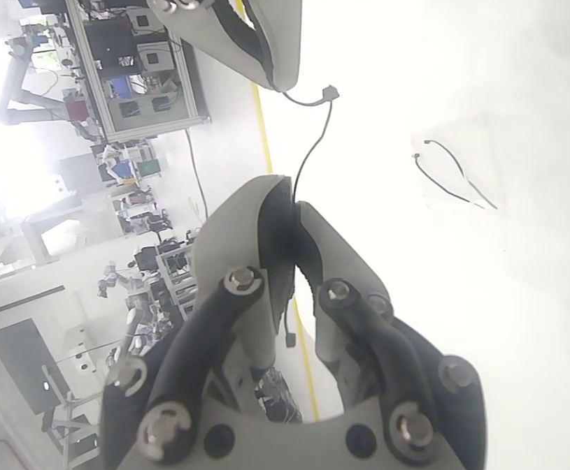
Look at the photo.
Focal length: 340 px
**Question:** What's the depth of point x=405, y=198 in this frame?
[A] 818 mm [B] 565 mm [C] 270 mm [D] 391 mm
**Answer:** [D] 391 mm

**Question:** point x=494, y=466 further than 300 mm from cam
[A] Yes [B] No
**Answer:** [A] Yes

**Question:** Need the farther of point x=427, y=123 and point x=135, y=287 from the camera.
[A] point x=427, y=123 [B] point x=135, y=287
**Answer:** [B] point x=135, y=287

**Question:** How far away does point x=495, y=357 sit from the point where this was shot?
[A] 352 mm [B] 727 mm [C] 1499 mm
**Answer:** [A] 352 mm

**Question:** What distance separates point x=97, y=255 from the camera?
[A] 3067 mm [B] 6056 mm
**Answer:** [B] 6056 mm

